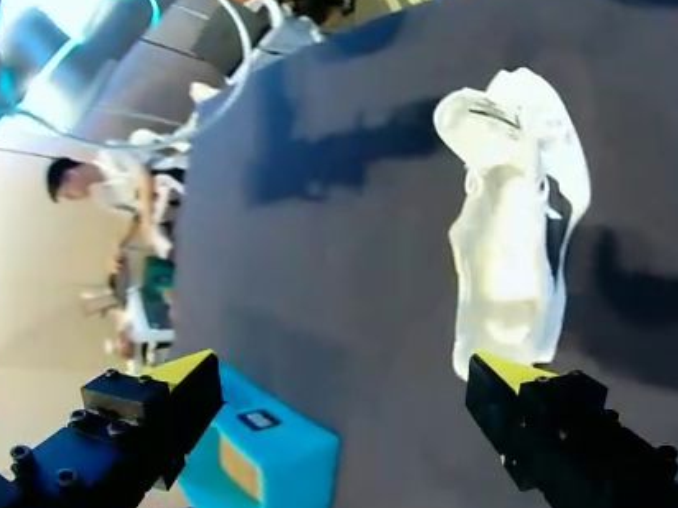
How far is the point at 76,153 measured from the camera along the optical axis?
1580 mm

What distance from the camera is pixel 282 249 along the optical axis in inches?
22.67

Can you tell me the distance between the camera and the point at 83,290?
6.165 ft

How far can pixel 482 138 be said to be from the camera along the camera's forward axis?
0.221m

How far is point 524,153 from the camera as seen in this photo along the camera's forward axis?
0.206m

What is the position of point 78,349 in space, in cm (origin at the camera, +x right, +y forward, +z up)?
(-184.2, 189.6, -72.0)

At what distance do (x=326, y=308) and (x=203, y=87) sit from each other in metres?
1.566

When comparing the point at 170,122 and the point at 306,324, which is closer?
the point at 306,324

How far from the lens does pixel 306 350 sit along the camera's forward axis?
0.522m

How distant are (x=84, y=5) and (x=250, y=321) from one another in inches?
67.33

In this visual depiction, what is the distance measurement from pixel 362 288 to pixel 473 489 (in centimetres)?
29.9

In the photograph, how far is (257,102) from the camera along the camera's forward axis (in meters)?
0.669

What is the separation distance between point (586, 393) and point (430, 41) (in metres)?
0.457

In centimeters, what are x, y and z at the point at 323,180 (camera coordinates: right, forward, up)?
(-2.4, 51.6, 11.1)

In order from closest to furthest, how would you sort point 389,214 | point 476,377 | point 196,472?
point 476,377
point 389,214
point 196,472

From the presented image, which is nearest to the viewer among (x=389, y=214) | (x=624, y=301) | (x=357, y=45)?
(x=624, y=301)

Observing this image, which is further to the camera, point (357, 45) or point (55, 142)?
point (55, 142)

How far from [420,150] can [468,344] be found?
24.7 centimetres

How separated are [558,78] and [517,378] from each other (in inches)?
13.68

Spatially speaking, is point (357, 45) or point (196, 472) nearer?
point (357, 45)

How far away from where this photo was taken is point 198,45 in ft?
4.057

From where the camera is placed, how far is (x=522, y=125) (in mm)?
173

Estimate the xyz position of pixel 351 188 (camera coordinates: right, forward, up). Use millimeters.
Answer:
(17, 477, 91)
